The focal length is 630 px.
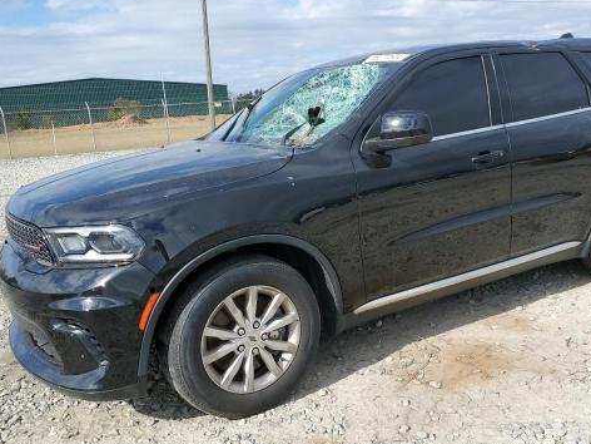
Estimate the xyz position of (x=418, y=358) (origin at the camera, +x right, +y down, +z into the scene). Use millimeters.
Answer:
(753, 829, 3806)

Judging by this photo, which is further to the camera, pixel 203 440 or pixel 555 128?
pixel 555 128

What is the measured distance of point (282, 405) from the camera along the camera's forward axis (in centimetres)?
339

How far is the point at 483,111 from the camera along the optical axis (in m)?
3.99

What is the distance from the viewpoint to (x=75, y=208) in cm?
305

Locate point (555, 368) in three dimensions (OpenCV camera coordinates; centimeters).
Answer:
(149, 84, 353)

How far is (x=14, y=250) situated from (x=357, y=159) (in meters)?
1.88

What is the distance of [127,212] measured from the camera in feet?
9.76

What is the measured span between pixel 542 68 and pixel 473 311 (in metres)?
1.79

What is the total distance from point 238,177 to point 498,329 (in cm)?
209

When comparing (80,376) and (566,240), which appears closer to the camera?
(80,376)

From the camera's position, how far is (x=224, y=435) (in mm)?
3151

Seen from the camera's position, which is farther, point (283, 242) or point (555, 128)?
point (555, 128)

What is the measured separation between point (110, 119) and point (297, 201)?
47.8m

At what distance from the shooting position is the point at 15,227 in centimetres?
336

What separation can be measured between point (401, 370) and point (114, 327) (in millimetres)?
1670

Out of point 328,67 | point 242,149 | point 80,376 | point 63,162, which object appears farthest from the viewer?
point 63,162

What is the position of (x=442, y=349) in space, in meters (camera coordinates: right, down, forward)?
(0.92, 0.79, 3.89)

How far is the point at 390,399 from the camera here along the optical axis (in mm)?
3362

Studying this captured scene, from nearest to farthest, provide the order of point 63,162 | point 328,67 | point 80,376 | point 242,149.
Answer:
point 80,376, point 242,149, point 328,67, point 63,162

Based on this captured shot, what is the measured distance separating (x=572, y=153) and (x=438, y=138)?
119 cm

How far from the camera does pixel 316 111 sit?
3.88m

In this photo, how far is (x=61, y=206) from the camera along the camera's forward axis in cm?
310
